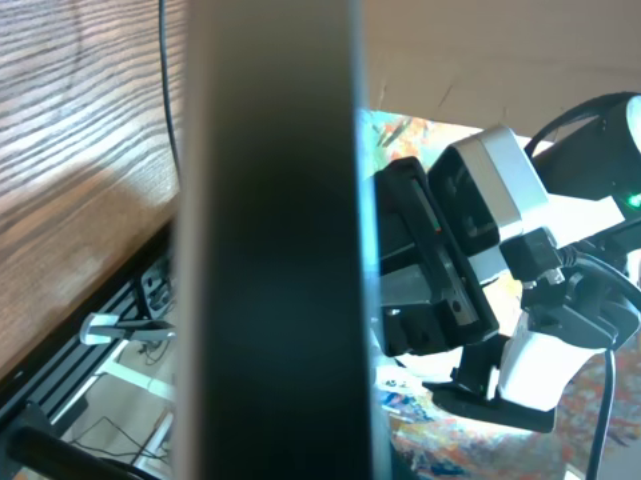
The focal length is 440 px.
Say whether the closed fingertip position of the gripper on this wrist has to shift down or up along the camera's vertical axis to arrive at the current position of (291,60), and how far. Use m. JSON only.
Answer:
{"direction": "up", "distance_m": 0.058}

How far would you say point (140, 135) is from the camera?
380mm

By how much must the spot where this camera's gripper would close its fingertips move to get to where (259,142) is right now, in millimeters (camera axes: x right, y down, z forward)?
(-4, -47, -39)

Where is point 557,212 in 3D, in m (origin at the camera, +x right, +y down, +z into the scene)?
(0.083, -0.010, 0.153)

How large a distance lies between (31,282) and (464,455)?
3840mm

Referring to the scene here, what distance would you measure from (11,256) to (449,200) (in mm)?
287

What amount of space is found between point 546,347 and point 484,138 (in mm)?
243

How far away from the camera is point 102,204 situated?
35.8 cm

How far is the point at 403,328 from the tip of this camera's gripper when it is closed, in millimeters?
151

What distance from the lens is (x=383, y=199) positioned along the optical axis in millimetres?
220

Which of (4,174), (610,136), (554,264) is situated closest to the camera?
(554,264)

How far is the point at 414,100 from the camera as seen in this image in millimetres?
849

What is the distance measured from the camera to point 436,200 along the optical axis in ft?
0.685

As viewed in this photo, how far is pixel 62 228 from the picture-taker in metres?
0.323

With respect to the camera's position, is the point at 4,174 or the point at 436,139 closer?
the point at 4,174

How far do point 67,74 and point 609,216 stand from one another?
0.329 metres

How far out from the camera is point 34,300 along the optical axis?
12.51 inches

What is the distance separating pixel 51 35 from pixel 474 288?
298mm

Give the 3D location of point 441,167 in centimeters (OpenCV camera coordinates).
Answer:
(4.9, -3.0, 17.8)

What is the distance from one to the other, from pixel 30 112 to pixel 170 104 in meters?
0.151

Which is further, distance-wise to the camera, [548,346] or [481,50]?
[481,50]

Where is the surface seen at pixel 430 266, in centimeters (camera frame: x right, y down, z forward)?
(5.2, 1.2, 20.8)

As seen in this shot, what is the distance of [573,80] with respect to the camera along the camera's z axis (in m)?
0.741

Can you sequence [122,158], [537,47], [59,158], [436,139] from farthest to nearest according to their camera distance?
1. [436,139]
2. [537,47]
3. [122,158]
4. [59,158]

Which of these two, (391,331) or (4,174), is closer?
(391,331)

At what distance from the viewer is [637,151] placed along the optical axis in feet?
0.640

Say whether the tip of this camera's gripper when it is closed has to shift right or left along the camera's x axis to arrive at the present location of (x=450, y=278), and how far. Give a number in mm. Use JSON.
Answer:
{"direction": "right", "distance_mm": 67}
